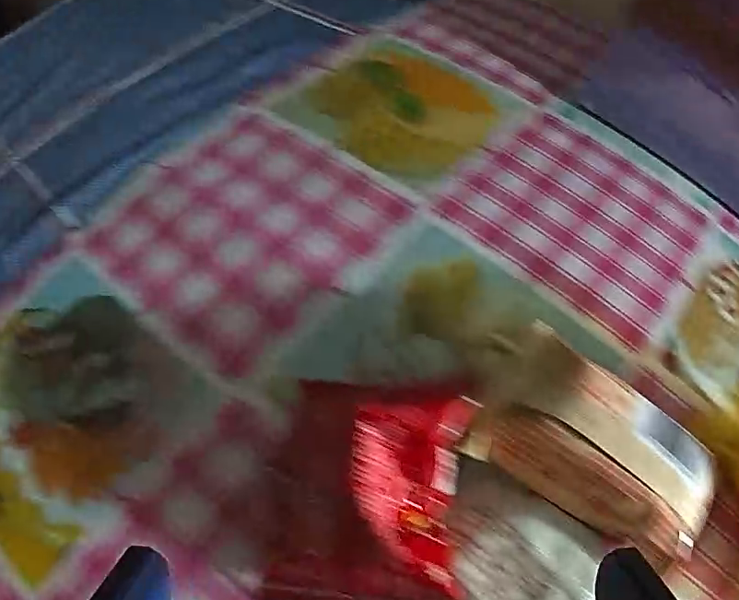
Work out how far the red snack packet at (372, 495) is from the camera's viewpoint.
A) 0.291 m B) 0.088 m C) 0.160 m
C) 0.160 m
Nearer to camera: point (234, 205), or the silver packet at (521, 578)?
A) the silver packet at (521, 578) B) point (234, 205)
A) the silver packet at (521, 578)
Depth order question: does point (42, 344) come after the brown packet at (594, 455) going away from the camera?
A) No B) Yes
B) Yes
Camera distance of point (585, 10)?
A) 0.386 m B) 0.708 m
A) 0.386 m
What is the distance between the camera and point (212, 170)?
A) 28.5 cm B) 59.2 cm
A) 28.5 cm
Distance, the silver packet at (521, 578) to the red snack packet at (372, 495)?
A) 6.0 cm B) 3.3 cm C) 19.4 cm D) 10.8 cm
A) 6.0 cm
